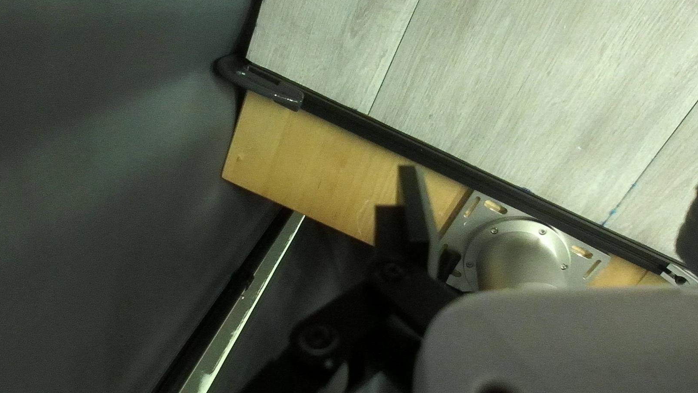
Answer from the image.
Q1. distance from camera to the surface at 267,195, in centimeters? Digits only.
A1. 50.9

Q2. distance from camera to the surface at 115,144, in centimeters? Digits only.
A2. 31.2

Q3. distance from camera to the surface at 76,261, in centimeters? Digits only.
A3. 30.7

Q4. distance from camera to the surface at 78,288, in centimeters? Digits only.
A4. 31.5

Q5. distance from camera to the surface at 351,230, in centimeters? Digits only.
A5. 52.6

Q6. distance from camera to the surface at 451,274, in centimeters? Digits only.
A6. 59.6

